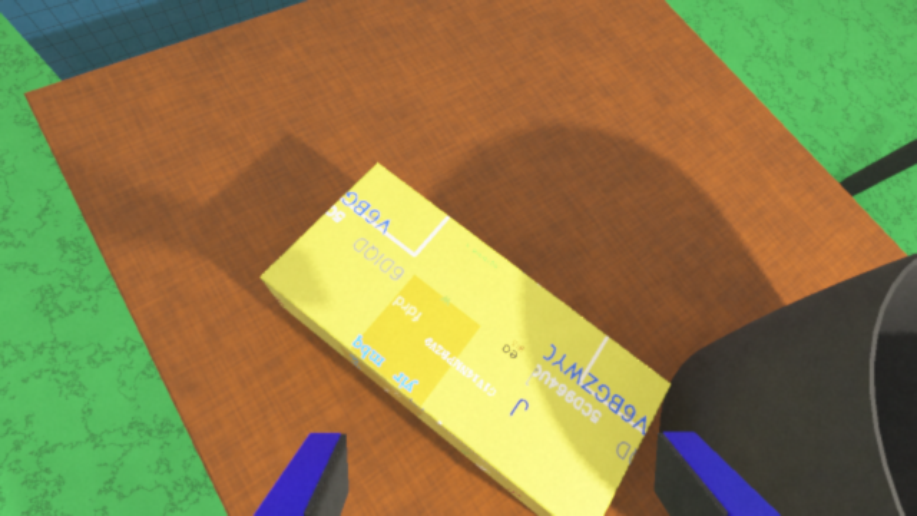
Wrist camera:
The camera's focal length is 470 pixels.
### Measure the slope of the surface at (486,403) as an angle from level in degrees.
0 degrees

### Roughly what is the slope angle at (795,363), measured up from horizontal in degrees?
87 degrees

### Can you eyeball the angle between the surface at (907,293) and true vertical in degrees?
4 degrees

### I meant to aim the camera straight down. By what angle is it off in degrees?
23 degrees

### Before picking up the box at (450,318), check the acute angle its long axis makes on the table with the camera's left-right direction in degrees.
37 degrees

